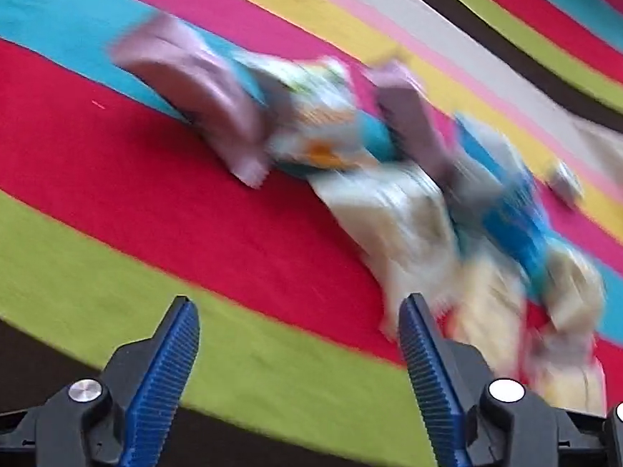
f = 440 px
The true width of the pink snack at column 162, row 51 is twenty-nine millimetres.
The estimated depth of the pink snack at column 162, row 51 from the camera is one hundred sixty-nine millimetres.
